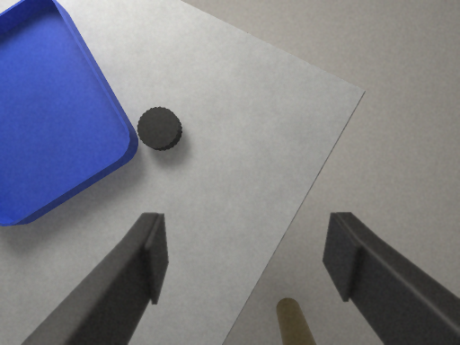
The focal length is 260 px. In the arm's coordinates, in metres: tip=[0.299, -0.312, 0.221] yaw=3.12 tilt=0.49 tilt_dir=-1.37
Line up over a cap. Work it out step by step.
Cap: pixel (159, 128)
Where the gripper would land: (251, 211)
Error right in the image ~ -0.120 m
Error up in the image ~ 0.108 m
Image right, in the arm's axes = (cos(yaw), sin(yaw)) = (cos(3.12), sin(3.12)) = (-1.000, 0.022)
Image up, in the arm's axes = (-sin(yaw), cos(yaw)) = (-0.022, -1.000)
Move = error right * image right + error up * image up = -0.120 * (-1.000, 0.022) + 0.108 * (-0.022, -1.000) = (0.118, -0.111) m
Goal = tip + move = (0.299, -0.312) + (0.118, -0.111) = (0.417, -0.423) m
Length of the move = sqrt(0.118**2 + (-0.111)**2) = 0.162 m
Lined up before the move (within 0.02 m)? 0.162 >= 0.02, so no
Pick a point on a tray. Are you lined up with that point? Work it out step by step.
Tray: pixel (53, 113)
Where the gripper would land: (251, 211)
Error right in the image ~ -0.285 m
Error up in the image ~ 0.141 m
Image right, in the arm's axes = (cos(yaw), sin(yaw)) = (cos(3.12), sin(3.12)) = (-1.000, 0.022)
Image up, in the arm's axes = (-sin(yaw), cos(yaw)) = (-0.022, -1.000)
Move = error right * image right + error up * image up = -0.285 * (-1.000, 0.022) + 0.141 * (-0.022, -1.000) = (0.282, -0.147) m
Goal = tip + move = (0.299, -0.312) + (0.282, -0.147) = (0.581, -0.459) m
Length of the move = sqrt(0.282**2 + (-0.147)**2) = 0.318 m
Lined up (within 0.02 m)? 0.318 >= 0.02, so no
